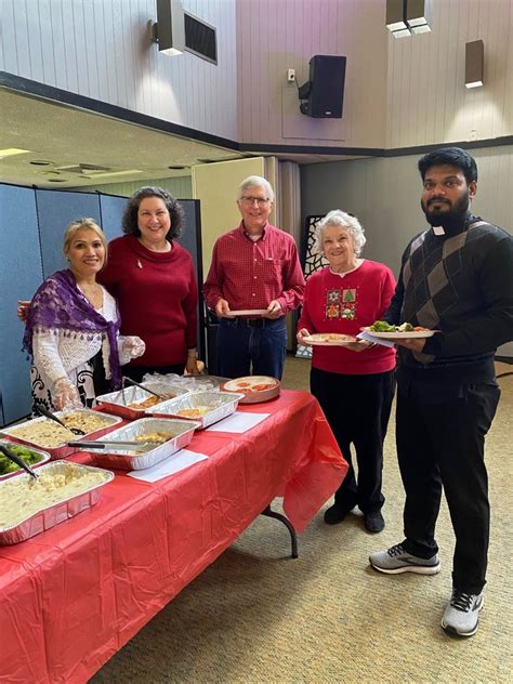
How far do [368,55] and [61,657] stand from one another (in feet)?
19.9

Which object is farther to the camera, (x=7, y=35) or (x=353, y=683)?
(x=7, y=35)

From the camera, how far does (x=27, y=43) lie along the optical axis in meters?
3.40

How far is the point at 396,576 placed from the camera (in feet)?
6.64

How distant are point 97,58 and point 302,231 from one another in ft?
10.4

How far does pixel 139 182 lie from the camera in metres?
9.55

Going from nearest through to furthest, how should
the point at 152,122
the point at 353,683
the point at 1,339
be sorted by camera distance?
the point at 353,683 → the point at 1,339 → the point at 152,122

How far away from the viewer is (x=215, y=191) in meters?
5.89

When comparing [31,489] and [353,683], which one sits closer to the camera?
[31,489]

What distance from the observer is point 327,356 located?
2248 millimetres

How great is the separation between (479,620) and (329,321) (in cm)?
123

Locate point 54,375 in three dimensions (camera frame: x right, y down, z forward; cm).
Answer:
(-70, 11, 180)

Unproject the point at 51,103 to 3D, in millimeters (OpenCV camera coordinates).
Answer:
(-1454, -1692, 3672)

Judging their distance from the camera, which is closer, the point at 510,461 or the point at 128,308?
the point at 128,308

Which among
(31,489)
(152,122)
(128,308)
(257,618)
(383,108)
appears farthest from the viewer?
(383,108)

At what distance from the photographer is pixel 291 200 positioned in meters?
6.14

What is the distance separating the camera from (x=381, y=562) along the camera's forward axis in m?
2.05

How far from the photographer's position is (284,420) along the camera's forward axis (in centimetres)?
181

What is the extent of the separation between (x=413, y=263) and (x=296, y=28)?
4687 mm

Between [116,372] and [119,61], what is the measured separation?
3.15 meters

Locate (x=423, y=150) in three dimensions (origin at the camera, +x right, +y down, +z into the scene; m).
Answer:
(1.83, -2.09, 5.67)

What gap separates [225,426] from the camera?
167 cm

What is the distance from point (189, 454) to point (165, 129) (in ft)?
12.8
